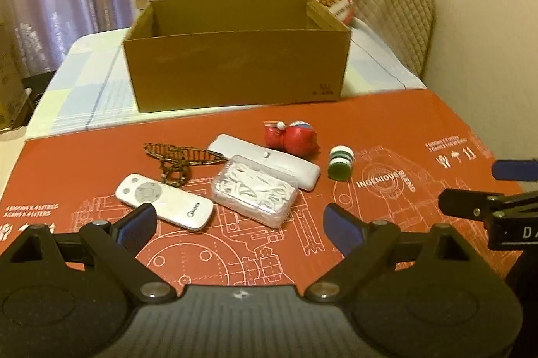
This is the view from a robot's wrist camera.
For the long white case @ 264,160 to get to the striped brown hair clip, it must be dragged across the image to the left.
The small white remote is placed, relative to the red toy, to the left in this shot.
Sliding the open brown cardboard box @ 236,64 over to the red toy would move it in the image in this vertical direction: down.
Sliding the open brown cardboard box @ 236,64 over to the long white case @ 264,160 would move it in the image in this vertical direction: down.
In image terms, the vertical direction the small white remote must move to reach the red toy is up.
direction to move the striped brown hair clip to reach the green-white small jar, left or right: right
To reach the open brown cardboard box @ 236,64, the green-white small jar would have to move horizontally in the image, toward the left.
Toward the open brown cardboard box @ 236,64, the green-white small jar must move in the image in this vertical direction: up.
